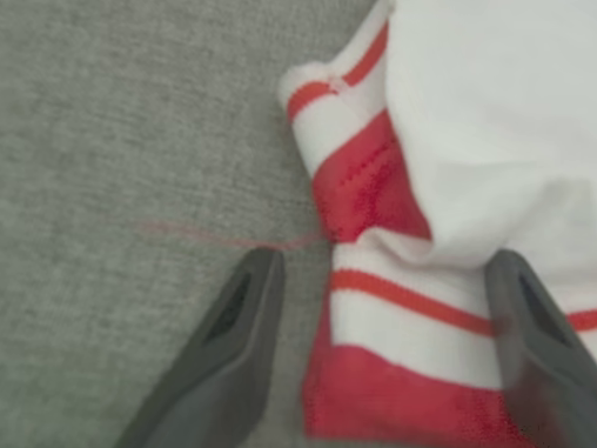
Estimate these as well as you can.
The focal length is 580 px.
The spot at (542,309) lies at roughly 8cm from the camera.
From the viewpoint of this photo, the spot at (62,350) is 9cm away.
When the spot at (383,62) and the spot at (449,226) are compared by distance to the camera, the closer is the spot at (449,226).
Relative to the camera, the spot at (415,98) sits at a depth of 11cm.
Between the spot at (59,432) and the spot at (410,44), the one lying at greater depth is the spot at (410,44).
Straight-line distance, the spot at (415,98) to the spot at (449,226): 3cm.
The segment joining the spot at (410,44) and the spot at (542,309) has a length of 6cm.
